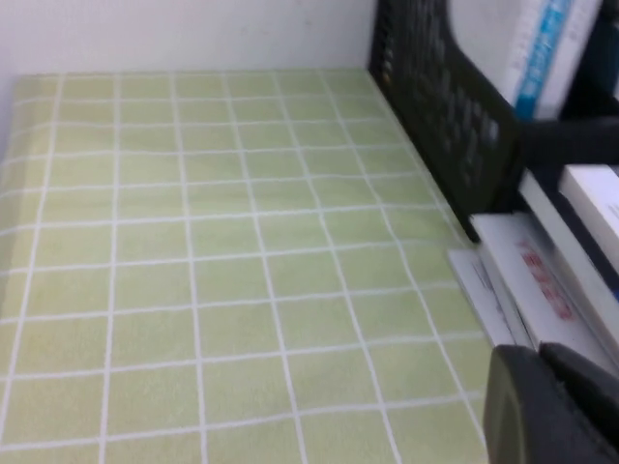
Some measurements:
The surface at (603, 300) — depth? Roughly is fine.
32 centimetres.
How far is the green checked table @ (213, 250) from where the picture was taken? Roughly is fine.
39 centimetres.
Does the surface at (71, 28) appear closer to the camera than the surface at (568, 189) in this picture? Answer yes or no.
No.
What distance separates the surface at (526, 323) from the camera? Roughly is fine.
35 centimetres.
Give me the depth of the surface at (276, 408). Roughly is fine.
31 centimetres.
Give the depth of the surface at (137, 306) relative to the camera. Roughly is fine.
35 centimetres.
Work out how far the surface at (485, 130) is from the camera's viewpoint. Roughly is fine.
40 centimetres.
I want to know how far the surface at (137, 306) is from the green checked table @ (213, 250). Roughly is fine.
7 centimetres.
